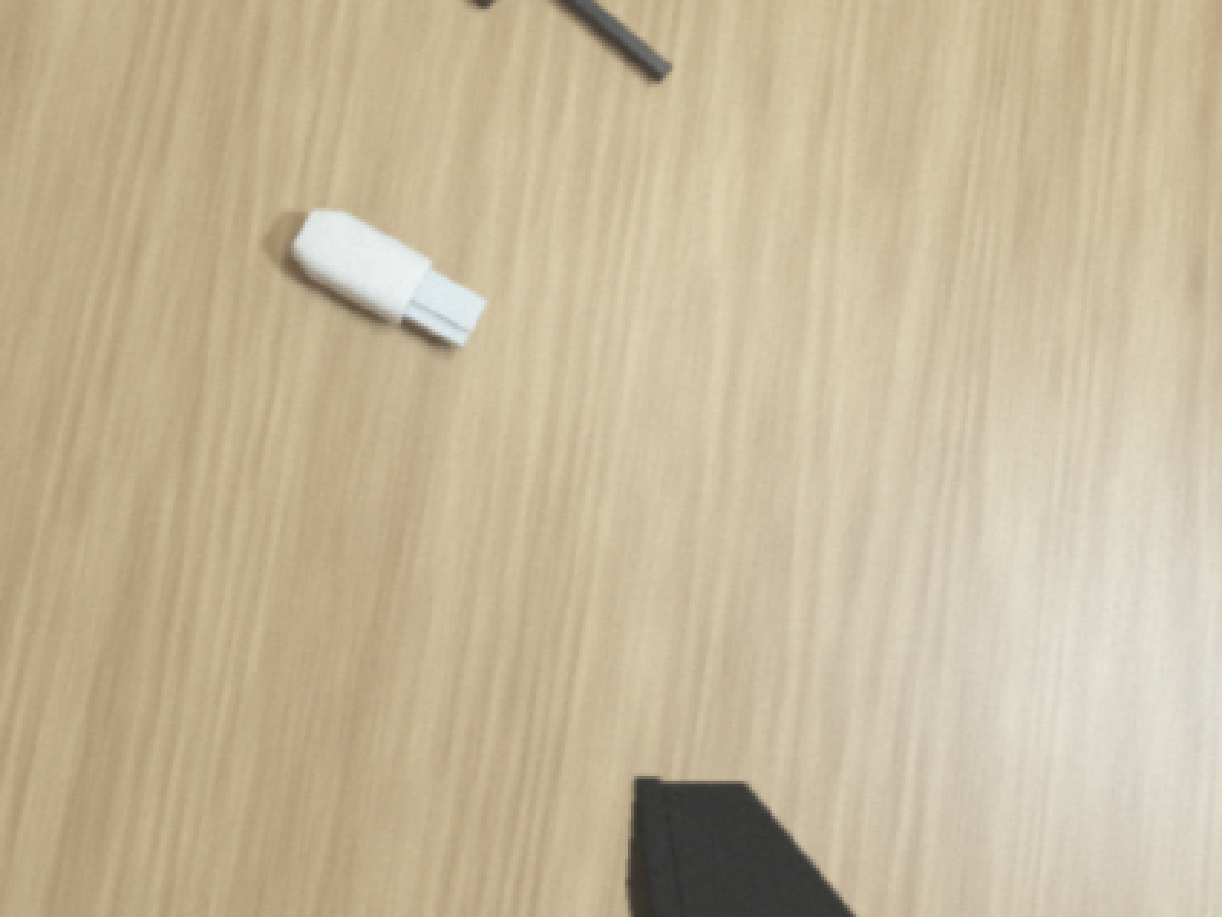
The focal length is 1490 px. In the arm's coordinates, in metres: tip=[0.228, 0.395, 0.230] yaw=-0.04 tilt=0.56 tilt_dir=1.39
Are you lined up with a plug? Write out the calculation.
Plug: at (384, 275)
Spot straight below the gripper: (301, 642)
Offset right in the image ≈ 0.016 m
Offset up in the image ≈ 0.081 m
Image right, in the arm's axes = (cos(yaw), sin(yaw)) = (cos(-0.04), sin(-0.04)) = (0.999, -0.040)
Image up, in the arm's axes = (-sin(yaw), cos(yaw)) = (0.040, 0.999)
Move = offset right * image right + offset up * image up = 0.016 * (0.999, -0.040) + 0.081 * (0.040, 0.999) = (0.019, 0.080) m
New position = tip + move = (0.228, 0.395) + (0.019, 0.080) = (0.247, 0.475) m
Distance to move = sqrt(0.019^2 + 0.080^2) = 0.082 m
Lined up (within 0.02 m)? 0.082 >= 0.02, so no
